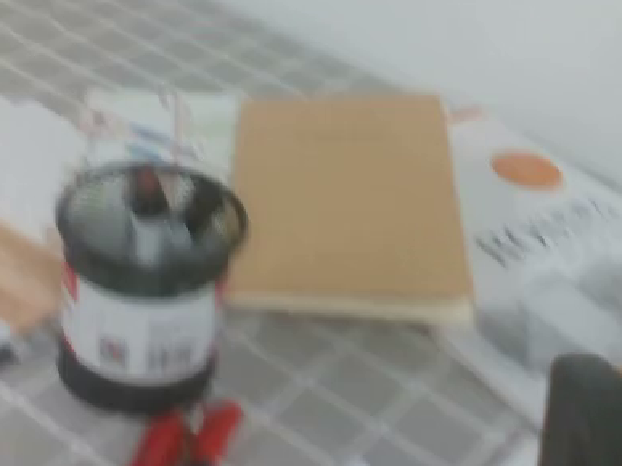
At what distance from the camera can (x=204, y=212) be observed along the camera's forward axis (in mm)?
491

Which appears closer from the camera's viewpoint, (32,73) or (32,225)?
(32,225)

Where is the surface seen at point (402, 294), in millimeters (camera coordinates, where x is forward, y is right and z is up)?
(551, 52, -35)

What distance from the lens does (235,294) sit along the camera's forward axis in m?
0.547

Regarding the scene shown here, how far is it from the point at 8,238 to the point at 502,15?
0.415m

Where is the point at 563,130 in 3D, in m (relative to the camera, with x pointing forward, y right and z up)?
(0.778, 0.197, 0.080)

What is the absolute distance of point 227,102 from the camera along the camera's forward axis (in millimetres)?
753

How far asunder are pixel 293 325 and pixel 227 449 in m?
0.109

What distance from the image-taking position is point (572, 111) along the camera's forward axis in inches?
30.18

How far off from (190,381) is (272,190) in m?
0.171

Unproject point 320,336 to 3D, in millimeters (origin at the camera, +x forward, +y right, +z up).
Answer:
(570, 6, -61)

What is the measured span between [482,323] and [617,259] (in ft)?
0.421

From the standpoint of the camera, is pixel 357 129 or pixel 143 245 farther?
pixel 357 129

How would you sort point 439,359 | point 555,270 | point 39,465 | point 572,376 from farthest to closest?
point 555,270
point 439,359
point 39,465
point 572,376

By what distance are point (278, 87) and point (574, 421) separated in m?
0.717

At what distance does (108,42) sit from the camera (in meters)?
0.824

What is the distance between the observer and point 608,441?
9.3 cm

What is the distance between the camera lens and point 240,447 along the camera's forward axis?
0.487 metres

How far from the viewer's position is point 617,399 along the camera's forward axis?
0.333ft

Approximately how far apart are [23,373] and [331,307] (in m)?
0.173

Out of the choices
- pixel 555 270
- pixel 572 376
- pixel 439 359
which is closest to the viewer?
pixel 572 376

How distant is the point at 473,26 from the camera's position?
78.2 cm

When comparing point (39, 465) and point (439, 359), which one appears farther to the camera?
point (439, 359)
